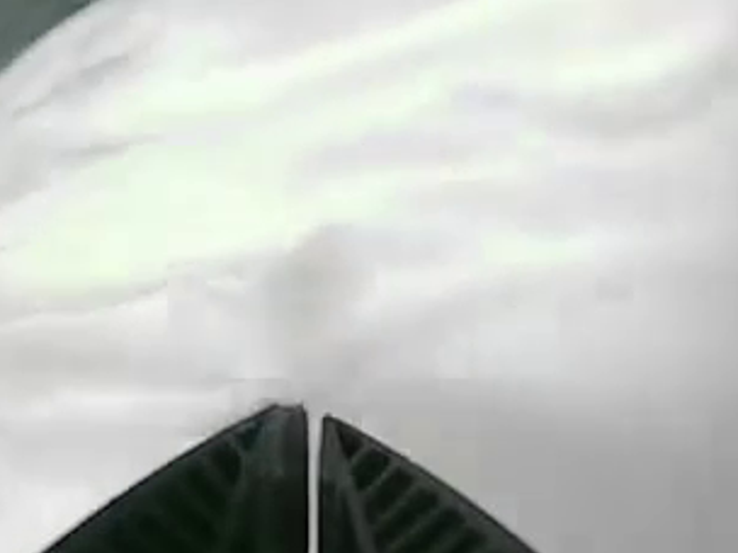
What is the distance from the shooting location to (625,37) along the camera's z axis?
5.49 inches

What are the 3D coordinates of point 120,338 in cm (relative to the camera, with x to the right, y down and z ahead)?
(-3.2, 0.8, 14.1)

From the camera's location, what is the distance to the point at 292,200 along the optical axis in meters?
0.140

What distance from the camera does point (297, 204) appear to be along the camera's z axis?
5.51 inches

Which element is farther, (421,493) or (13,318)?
(13,318)

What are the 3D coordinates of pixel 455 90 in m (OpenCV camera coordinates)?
(0.011, -0.024, 0.139)

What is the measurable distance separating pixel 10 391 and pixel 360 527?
0.057 m

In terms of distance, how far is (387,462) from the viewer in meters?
0.121

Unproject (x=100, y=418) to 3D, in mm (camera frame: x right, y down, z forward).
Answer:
(-35, 19, 144)

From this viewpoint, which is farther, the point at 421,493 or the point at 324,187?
the point at 324,187

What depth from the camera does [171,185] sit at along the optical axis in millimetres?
139

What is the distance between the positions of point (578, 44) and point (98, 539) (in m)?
0.083

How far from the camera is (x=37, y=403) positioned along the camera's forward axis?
14.3 centimetres

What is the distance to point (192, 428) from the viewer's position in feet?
0.475

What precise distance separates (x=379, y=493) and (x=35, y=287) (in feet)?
0.177

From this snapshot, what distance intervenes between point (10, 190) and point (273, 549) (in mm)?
57

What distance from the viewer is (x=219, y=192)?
0.457 feet

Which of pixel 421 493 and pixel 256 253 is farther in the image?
pixel 256 253

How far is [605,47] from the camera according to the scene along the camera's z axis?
0.458ft

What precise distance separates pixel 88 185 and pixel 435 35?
4.8cm
